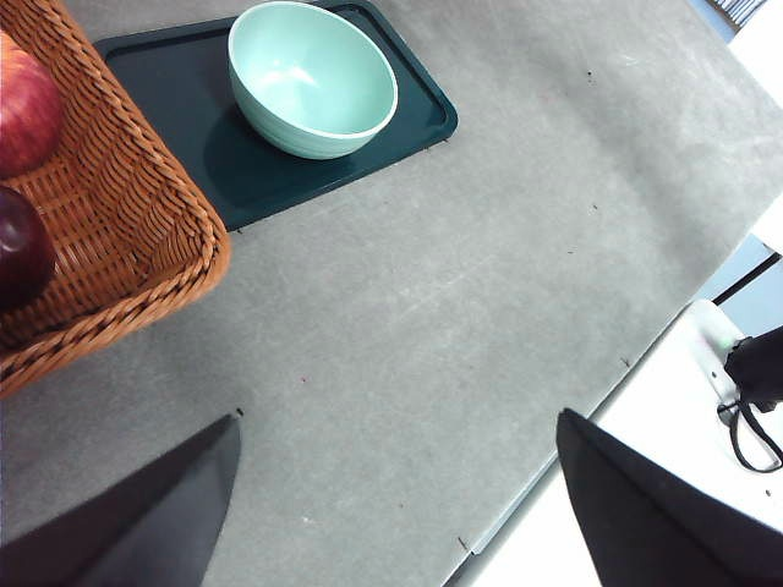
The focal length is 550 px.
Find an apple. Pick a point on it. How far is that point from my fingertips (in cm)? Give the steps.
Where the fingertips would meet: pixel (405, 427), depth: about 12.3 cm
Apple: pixel (26, 241), depth: about 25.5 cm
Forward = object depth - fingertip depth = 25.5 - 12.3 = 13.2 cm
Right of the fingertips: about -17.2 cm
Down from the fingertips: about -5.4 cm
Straight-line distance = sqrt(forward^2 + right^2 + down^2) = sqrt(13.2^2 + (-17.2)^2 + (-5.4)^2) = 22.3 cm
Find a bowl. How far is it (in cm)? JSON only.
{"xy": [313, 84], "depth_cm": 44.8}
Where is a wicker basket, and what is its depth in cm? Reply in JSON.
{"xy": [142, 247], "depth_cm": 32.4}
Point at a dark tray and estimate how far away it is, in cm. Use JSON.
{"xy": [173, 70], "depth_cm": 40.5}
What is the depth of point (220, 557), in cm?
29.1
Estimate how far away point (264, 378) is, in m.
0.339
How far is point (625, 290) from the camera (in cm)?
51.2
